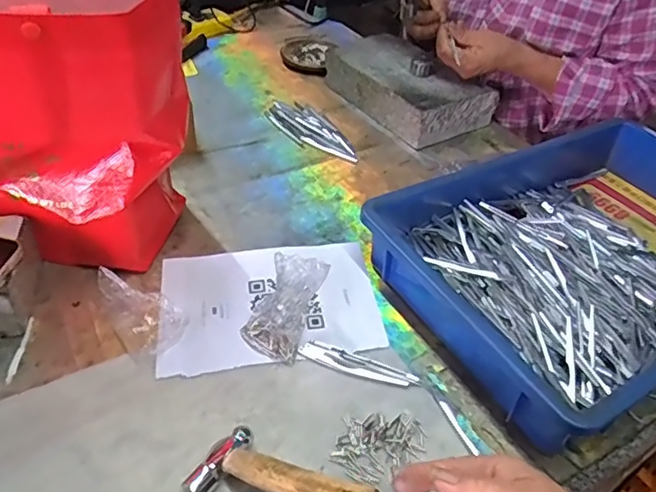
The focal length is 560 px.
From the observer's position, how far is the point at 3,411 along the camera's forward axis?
1.480 ft

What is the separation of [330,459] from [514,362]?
16.2cm

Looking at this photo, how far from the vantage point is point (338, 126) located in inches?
31.33

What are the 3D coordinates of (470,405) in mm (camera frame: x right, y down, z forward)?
(123, 137, 484)

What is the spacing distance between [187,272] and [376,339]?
202mm

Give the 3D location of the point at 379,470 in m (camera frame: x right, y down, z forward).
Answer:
(0.040, 0.174, 0.437)

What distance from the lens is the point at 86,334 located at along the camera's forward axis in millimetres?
515

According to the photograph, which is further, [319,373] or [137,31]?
[319,373]

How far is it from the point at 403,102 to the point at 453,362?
389 millimetres

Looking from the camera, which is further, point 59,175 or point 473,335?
point 59,175

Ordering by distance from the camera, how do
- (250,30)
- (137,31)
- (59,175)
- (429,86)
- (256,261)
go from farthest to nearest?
(250,30) → (429,86) → (256,261) → (59,175) → (137,31)

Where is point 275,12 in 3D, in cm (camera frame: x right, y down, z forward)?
(-10.2, -45.8, 108.4)

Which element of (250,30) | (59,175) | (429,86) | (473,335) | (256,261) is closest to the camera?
(473,335)

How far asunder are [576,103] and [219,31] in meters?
0.618

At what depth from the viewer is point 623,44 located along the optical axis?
73.3 cm

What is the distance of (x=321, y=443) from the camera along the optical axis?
452 mm

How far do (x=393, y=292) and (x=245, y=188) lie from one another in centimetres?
23.6

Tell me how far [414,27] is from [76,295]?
572 millimetres

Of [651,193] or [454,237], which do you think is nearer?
[454,237]

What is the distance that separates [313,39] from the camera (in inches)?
39.23

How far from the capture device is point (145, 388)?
0.476 m

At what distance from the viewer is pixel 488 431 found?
46.7cm

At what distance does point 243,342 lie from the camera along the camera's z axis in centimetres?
51.3
